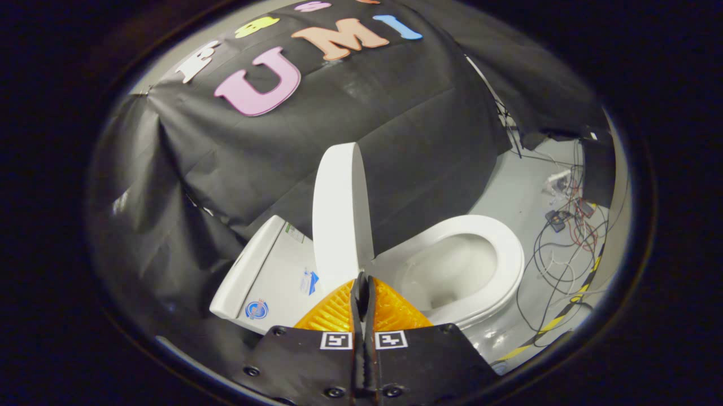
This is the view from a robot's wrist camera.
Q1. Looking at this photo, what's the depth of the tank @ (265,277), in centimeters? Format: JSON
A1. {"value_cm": 30.3}

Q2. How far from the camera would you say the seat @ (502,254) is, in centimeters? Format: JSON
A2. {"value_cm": 29.2}

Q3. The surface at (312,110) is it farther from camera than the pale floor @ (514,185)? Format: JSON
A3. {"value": false}

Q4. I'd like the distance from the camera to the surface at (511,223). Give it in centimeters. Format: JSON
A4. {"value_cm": 67.2}

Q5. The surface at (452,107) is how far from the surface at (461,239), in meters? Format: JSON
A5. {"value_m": 0.667}

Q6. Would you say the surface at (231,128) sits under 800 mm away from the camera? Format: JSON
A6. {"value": true}

